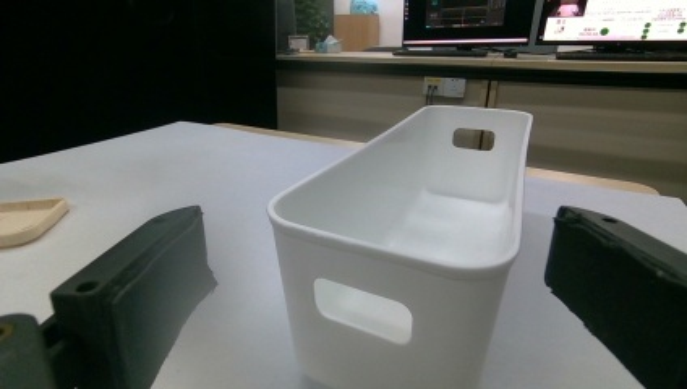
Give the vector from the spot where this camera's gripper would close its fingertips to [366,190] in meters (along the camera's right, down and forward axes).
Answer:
(0.008, -0.009, 0.132)

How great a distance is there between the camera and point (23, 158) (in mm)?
1159

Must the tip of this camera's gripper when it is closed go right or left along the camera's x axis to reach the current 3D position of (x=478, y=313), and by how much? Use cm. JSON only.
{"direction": "right", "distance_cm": 3.6}

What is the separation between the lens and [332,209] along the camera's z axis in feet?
0.67

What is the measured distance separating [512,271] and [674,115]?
1411 mm

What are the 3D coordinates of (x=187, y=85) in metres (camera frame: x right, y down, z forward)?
(-0.724, -0.505, 1.631)

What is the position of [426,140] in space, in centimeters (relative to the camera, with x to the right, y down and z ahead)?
(8.6, -5.5, 35.9)

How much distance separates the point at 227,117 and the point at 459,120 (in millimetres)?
1491

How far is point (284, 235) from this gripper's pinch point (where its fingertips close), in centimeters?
4.3

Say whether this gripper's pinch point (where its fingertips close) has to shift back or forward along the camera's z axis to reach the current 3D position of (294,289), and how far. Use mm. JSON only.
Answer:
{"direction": "forward", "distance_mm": 39}

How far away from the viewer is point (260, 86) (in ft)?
4.94

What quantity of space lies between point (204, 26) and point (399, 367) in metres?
1.71

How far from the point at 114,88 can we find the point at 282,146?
1.21m

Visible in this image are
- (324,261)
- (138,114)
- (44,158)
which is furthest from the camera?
(138,114)

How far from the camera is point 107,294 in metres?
0.06

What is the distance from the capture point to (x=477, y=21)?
165.5 centimetres

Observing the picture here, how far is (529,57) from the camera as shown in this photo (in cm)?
149.6

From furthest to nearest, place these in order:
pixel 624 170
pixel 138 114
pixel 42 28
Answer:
pixel 138 114, pixel 624 170, pixel 42 28

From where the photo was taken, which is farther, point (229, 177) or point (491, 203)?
point (229, 177)

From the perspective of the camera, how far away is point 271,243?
0.30 metres

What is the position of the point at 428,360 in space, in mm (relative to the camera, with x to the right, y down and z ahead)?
(32, 63, 133)

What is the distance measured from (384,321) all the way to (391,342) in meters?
0.08

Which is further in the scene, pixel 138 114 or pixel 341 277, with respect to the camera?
pixel 138 114

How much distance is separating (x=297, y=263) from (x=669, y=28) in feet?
6.05

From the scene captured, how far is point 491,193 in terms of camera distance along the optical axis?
0.36 metres

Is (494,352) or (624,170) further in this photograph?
(624,170)

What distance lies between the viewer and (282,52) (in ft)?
6.31
